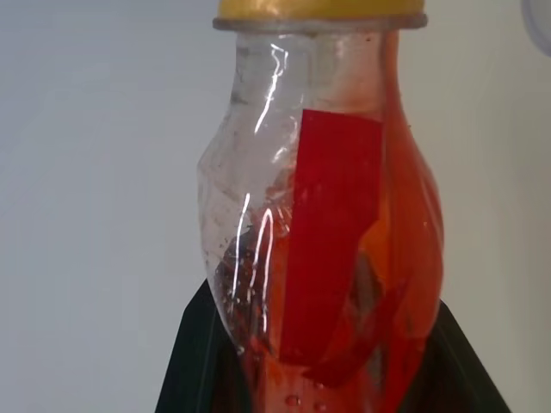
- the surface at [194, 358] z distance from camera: 0.06 meters
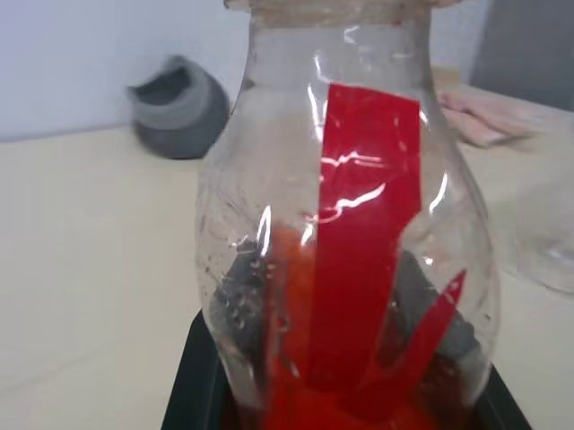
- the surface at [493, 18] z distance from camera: 0.79 meters
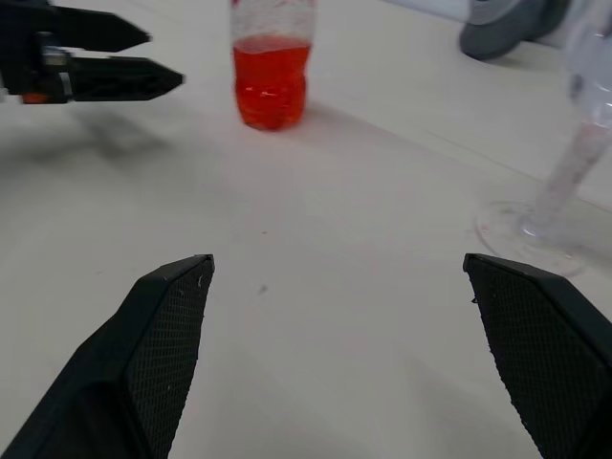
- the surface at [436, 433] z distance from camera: 0.12 meters
